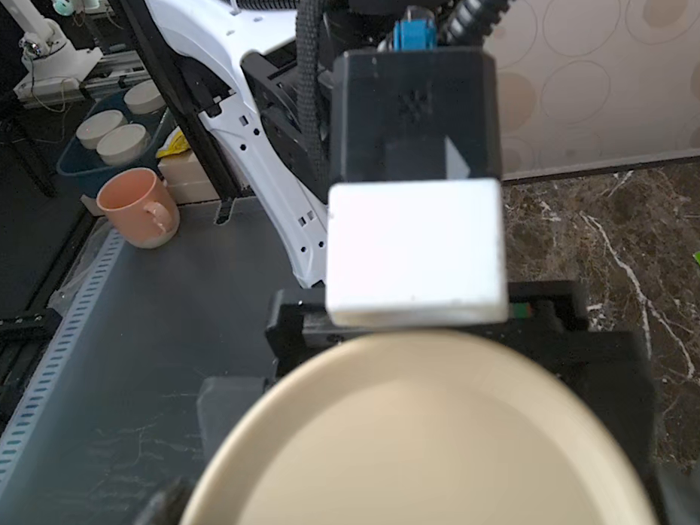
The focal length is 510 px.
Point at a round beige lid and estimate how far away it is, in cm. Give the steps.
Position in the image: (419, 515)
Edges: (191, 499), (646, 499)
Size in pixels = 646 - 191 = 455 px
Physical size ≈ 6.9 cm
Depth = focal length × physical size / size in pixels = 510 × 6.9 / 455 = 7.7 cm
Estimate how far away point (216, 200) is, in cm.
86.8
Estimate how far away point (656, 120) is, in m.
0.808
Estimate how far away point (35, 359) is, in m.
0.703
